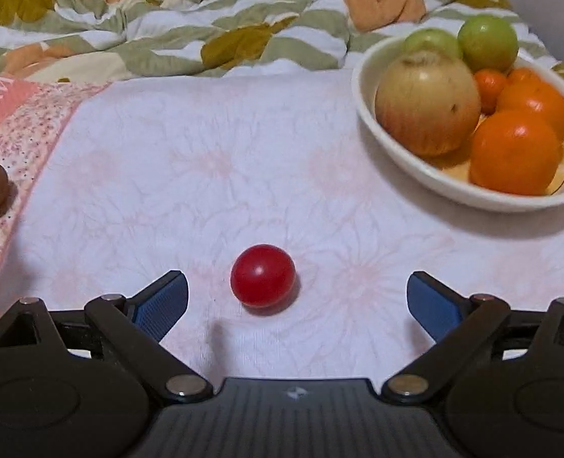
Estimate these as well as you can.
| farther target (the cream bowl seen at (417, 174), the spot at (280, 97)) | the spot at (280, 97) |
| farther target (the small red cherry tomato seen at (262, 276), the spot at (394, 169)) | the spot at (394, 169) |
| farther target (the spot at (374, 264), the spot at (508, 48)) | the spot at (508, 48) |
| distance from camera to the spot at (190, 283) | 208 millimetres |
| line length the cream bowl seen at (417, 174) to the spot at (394, 169) | 39 millimetres |
| the spot at (280, 97) / the small red cherry tomato seen at (262, 276) distance | 171 millimetres |
